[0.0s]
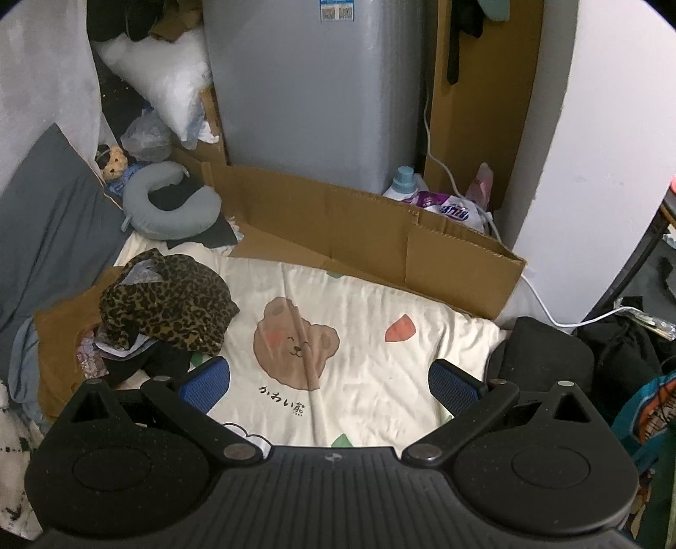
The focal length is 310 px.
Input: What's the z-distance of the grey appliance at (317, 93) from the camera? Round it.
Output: Approximately 56 centimeters
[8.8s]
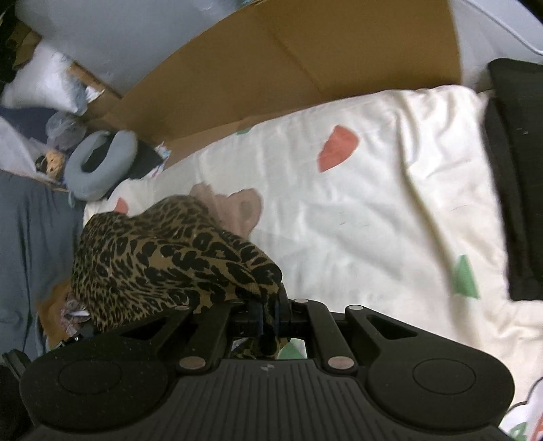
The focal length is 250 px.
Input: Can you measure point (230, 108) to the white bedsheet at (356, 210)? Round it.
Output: Approximately 37 centimeters
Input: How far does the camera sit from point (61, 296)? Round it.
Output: Approximately 48 centimeters
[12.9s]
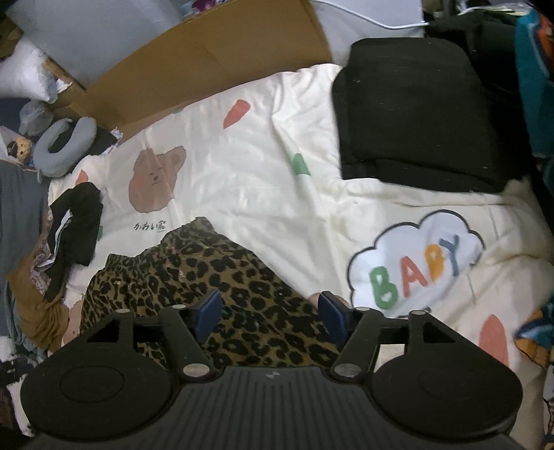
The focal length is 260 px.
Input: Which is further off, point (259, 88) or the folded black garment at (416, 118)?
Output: Point (259, 88)
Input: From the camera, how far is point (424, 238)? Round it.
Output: Approximately 26 centimeters
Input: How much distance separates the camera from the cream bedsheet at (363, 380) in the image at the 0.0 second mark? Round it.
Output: Approximately 60 centimeters
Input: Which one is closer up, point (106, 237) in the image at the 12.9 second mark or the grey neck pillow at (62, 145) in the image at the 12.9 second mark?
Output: Point (106, 237) in the image at the 12.9 second mark
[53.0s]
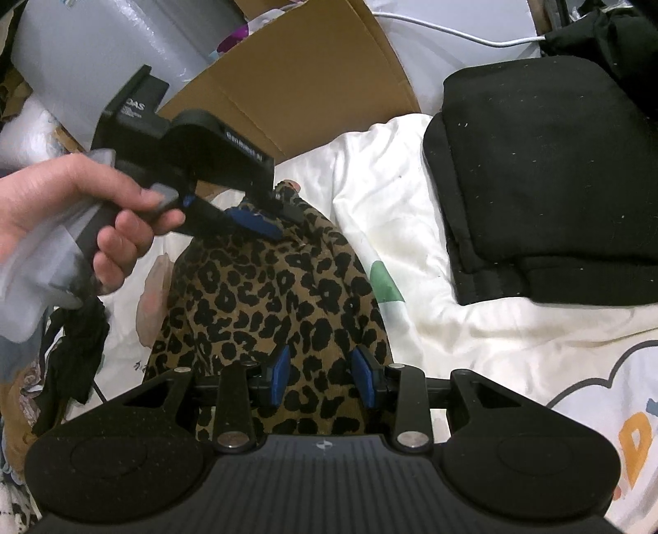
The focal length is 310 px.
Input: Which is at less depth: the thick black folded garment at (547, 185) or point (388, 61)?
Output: The thick black folded garment at (547, 185)
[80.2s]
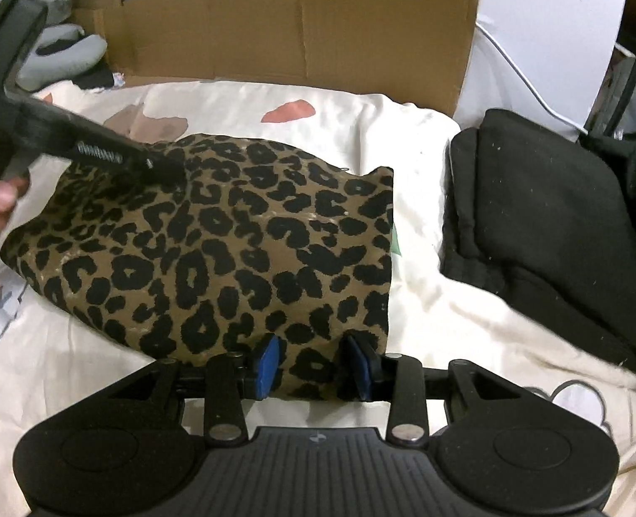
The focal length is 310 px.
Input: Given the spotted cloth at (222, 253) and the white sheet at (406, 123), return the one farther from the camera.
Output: The white sheet
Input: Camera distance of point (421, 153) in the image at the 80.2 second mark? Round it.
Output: Approximately 30 centimeters
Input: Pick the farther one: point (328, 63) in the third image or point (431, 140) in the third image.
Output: Point (328, 63) in the third image
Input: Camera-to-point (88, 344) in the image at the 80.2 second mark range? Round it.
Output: Approximately 16 centimeters
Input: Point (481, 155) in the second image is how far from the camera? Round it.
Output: Approximately 20 centimeters
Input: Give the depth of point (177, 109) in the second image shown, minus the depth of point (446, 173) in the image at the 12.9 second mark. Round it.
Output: 29 centimeters
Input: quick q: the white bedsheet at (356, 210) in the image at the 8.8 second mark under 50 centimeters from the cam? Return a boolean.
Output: True
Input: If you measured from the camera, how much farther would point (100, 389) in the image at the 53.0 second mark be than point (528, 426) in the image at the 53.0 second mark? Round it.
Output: Approximately 34 centimeters
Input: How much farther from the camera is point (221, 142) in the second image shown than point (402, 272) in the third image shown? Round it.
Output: 23 centimeters
